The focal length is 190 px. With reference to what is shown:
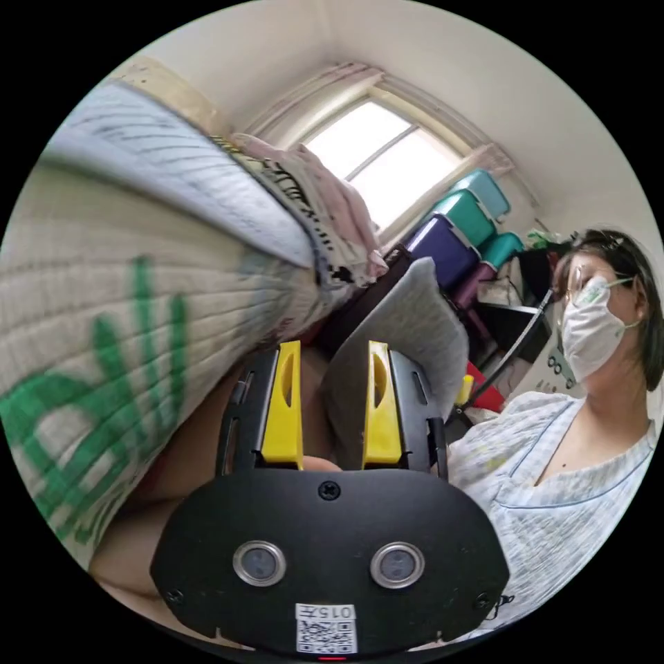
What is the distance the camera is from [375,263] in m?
0.737

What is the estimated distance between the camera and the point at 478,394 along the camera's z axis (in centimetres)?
93.8
